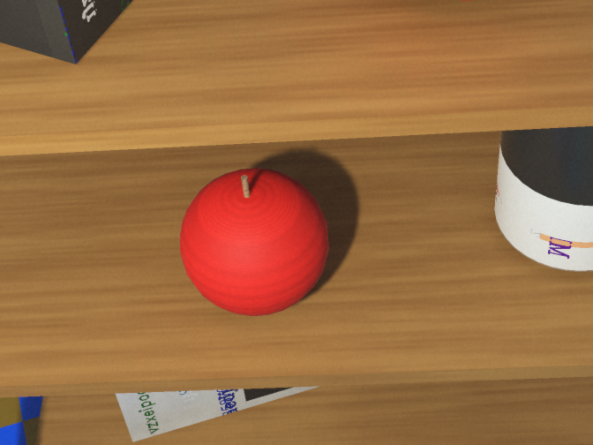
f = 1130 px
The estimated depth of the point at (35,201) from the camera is 51.8 centimetres.
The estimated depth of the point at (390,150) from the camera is 52.2 centimetres.
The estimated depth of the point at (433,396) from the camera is 59.4 centimetres.
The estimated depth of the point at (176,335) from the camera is 46.2 centimetres.
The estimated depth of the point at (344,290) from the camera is 47.1 centimetres.
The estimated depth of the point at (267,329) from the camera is 46.1 centimetres.
